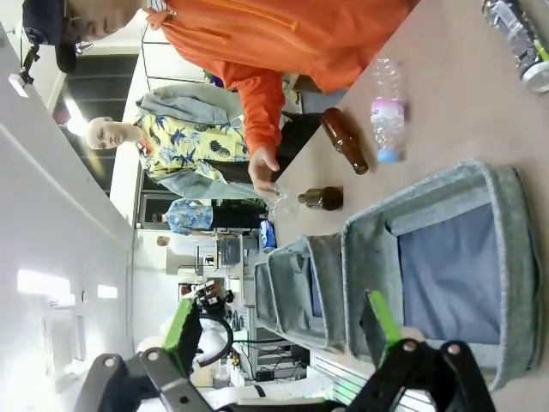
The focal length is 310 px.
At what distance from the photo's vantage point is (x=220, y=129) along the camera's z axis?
1.22 m

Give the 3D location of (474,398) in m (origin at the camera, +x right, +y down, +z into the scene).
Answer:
(0.056, 0.052, 0.061)

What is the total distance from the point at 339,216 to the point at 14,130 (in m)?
2.58

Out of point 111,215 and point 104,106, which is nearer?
point 104,106

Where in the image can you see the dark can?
[515,33]

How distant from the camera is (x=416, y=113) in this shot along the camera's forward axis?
42.5 cm

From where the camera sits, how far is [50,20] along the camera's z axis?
0.36 metres

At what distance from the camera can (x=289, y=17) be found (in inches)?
18.25

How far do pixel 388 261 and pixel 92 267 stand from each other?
4.05m

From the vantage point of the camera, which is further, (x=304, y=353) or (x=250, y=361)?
(x=304, y=353)

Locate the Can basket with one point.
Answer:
[430,195]

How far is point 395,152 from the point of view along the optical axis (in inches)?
17.72

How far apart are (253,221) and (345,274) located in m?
4.23

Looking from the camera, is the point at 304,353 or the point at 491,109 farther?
the point at 304,353

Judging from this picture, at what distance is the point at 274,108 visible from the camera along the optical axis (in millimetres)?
716

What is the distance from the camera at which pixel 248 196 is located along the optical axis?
5.058 feet

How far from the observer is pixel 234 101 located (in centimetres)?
121.6

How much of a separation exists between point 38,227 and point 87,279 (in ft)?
4.33

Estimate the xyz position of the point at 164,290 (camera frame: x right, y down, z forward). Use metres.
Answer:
(-1.934, 1.398, 5.096)
